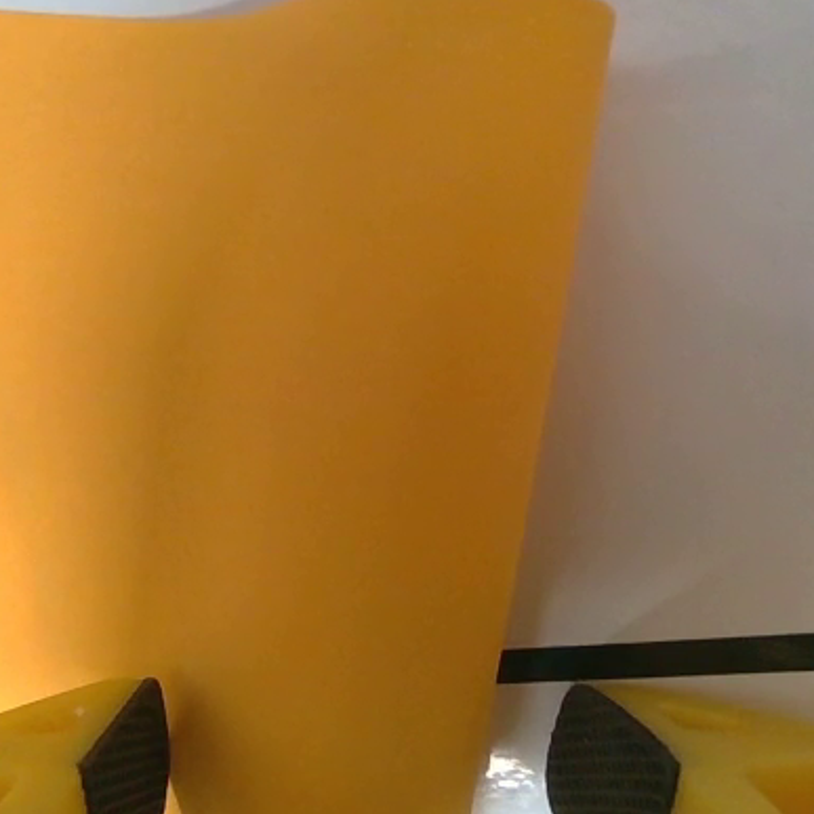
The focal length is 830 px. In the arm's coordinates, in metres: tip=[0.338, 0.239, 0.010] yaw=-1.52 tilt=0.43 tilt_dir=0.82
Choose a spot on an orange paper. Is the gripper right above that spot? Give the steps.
Orange paper: pixel (217, 280)
Going straight down, the gripper lands at: (373, 717)
Gap right in the image ~ -0.017 m
Gap up in the image ~ 0.049 m
Image right, in the arm's axes = (cos(yaw), sin(yaw)) = (cos(-1.52), sin(-1.52)) = (0.051, -0.999)
Image up, in the arm's axes = (-sin(yaw), cos(yaw)) = (0.999, 0.051)
Move = gap right * image right + gap up * image up = -0.017 * (0.051, -0.999) + 0.049 * (0.999, 0.051) = (0.048, 0.019) m
New position = tip + move = (0.338, 0.239) + (0.048, 0.019) = (0.386, 0.258) m
Distance to move = sqrt(0.048**2 + 0.019**2) = 0.052 m
Lined up (within 0.02 m)? 0.052 >= 0.02, so no
